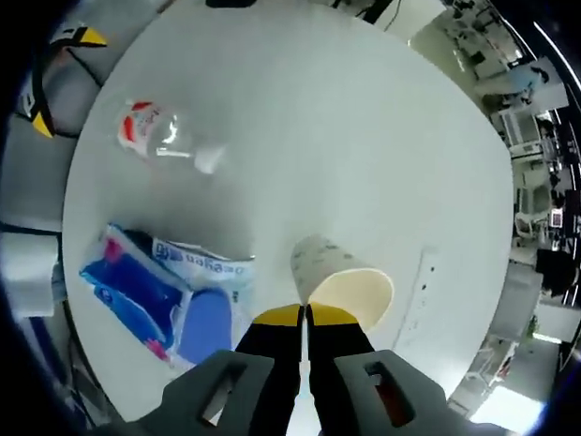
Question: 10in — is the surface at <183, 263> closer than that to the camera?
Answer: yes

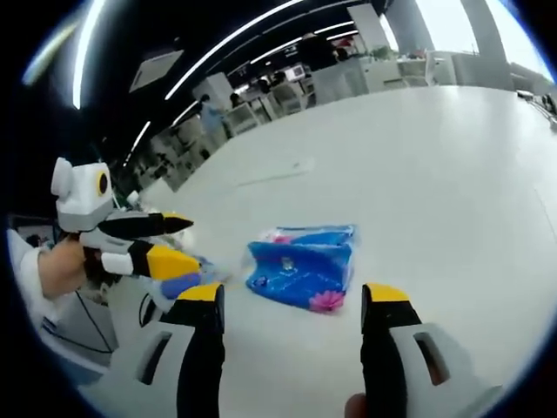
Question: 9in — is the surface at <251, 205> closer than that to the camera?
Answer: no

